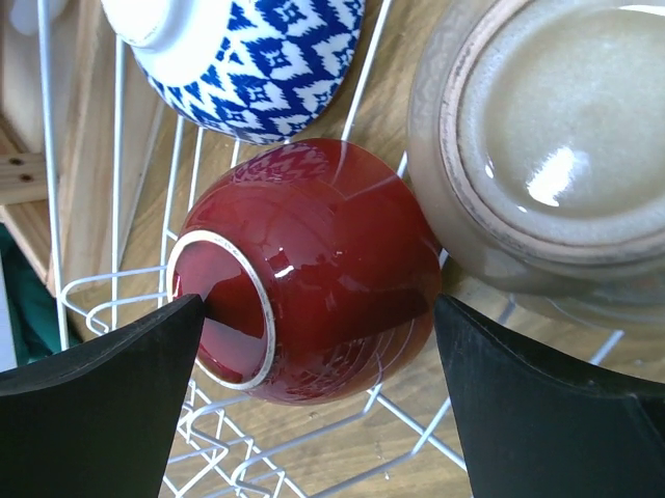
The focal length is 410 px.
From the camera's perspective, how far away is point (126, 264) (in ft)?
1.159

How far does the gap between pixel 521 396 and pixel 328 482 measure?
23.2cm

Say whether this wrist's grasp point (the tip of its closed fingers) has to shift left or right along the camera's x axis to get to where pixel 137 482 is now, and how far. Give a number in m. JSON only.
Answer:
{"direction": "left", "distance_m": 0.043}

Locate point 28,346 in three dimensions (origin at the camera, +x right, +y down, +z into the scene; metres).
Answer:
(-0.341, 0.102, 0.447)

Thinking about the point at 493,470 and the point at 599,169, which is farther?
the point at 493,470

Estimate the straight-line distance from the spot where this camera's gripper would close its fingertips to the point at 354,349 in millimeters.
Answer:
23

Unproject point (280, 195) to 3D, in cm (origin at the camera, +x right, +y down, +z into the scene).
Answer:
(-1.8, -1.9, 13.5)

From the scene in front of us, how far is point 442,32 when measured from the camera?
0.085 m

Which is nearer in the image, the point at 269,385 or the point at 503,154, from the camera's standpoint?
the point at 503,154

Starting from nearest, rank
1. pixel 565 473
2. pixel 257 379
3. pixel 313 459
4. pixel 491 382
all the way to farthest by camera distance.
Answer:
pixel 565 473, pixel 491 382, pixel 257 379, pixel 313 459

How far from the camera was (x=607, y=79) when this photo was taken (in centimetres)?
6.9

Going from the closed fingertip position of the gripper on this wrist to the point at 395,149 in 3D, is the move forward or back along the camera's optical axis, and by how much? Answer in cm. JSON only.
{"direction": "forward", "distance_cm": 3.2}

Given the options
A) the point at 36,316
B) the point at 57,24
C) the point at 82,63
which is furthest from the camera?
the point at 36,316

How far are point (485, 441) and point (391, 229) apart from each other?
69 millimetres

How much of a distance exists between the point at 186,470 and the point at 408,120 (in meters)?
0.421

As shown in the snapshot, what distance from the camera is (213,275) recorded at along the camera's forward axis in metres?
0.137

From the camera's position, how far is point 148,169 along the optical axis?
0.970 ft

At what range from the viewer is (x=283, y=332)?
12.5cm

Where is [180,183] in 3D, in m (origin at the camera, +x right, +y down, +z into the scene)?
(-0.106, -0.049, 0.278)

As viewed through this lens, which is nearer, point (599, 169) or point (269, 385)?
point (599, 169)

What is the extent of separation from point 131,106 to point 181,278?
0.154 m

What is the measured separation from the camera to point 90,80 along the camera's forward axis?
0.218m

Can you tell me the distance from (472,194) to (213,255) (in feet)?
0.281

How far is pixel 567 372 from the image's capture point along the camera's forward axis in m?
0.078

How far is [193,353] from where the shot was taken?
14.0 centimetres

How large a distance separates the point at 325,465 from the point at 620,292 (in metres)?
0.239

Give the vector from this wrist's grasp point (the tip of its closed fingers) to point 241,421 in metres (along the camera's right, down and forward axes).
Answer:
(-0.066, 0.111, 0.163)
